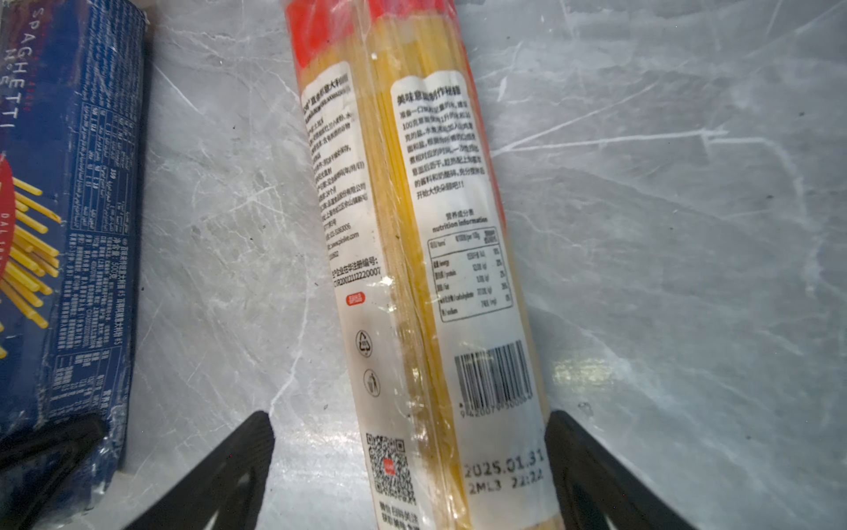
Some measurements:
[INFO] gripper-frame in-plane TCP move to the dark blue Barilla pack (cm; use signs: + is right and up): (-18, 10)
